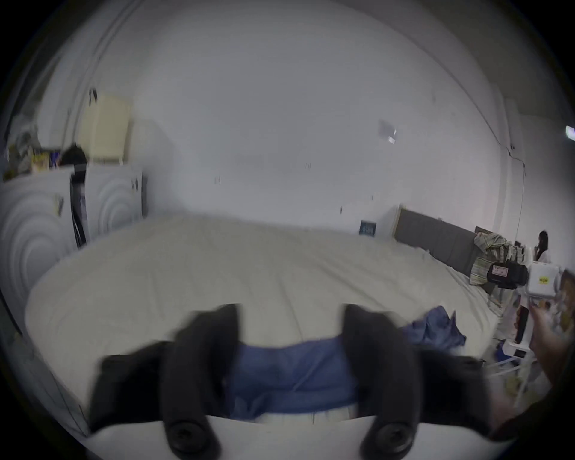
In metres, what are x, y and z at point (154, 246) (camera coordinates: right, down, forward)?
(-0.542, 0.064, 0.555)

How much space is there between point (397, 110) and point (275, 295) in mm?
1832

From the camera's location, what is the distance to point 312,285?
54.2 centimetres

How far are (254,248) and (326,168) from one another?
85.5 centimetres

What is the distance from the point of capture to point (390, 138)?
1215 mm

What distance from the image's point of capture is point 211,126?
39.48 inches

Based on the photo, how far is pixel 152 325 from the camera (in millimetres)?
255

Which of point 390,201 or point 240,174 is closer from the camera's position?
point 240,174

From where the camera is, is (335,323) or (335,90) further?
(335,90)

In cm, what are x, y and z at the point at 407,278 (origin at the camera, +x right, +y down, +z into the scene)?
(56.4, 22.8, 66.1)

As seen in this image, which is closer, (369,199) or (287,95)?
(287,95)

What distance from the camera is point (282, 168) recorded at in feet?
3.871

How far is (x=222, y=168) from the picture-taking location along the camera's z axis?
1.114 metres

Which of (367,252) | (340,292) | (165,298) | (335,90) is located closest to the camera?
(165,298)

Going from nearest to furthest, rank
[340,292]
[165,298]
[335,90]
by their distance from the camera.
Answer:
[165,298] < [340,292] < [335,90]

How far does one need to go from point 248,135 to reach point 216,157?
27.8cm

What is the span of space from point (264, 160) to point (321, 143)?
1.467 feet

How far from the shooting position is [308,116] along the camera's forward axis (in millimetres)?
1079

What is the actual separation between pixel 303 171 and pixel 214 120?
2.515 feet

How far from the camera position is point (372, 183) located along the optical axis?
131.7 centimetres

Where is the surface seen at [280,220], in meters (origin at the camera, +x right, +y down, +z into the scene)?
(-0.054, -0.074, 1.293)

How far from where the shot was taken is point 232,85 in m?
0.916

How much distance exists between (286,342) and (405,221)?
56.17 inches
